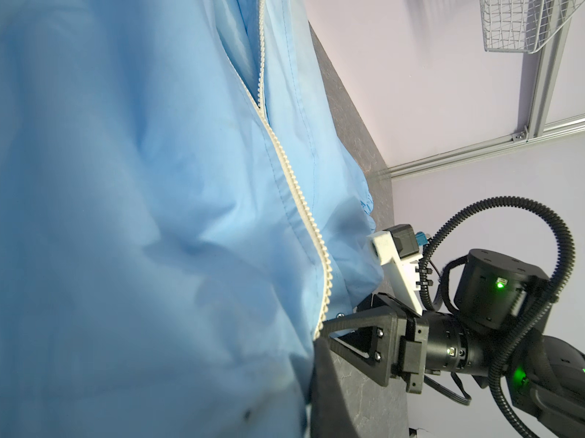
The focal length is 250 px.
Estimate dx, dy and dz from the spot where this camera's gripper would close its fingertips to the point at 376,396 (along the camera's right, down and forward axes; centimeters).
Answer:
(15.2, 25.4, 35.7)

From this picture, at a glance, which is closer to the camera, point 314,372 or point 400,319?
point 314,372

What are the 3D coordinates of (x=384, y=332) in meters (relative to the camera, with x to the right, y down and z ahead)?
(0.081, 0.093, 0.214)

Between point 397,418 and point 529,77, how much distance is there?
0.783 m

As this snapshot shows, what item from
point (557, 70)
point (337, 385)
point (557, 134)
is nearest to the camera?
point (337, 385)

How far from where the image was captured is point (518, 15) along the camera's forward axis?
0.454 meters

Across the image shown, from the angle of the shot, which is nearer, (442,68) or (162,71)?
(162,71)

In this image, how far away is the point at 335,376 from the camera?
0.249 feet

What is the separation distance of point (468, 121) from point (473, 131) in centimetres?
5.1

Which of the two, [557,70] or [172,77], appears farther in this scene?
[557,70]

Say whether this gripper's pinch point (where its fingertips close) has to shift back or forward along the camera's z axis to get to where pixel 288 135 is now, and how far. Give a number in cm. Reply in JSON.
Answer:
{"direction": "forward", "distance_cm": 11.1}

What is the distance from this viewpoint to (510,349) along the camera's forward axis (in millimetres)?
223

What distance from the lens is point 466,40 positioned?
0.503 m

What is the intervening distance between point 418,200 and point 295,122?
0.733 m

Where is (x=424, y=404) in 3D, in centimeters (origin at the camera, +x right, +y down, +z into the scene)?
(33.8, 44.3, 62.6)

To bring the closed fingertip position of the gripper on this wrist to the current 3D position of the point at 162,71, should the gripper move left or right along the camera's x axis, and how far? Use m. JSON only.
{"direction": "left", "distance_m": 0.051}

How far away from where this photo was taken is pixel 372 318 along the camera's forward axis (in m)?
0.214

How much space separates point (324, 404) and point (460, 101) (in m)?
0.783

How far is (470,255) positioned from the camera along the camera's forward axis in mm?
243

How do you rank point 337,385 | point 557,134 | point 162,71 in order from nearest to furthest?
point 337,385
point 162,71
point 557,134

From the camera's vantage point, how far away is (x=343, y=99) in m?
0.568

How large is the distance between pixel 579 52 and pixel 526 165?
279 mm

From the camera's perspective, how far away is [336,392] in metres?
0.071

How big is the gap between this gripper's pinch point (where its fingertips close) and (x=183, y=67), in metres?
0.115

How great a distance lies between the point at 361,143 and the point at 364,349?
1.700ft

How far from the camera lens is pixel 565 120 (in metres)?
0.627

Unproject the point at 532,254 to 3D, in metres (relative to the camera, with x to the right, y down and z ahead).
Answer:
(0.615, 0.085, 0.614)
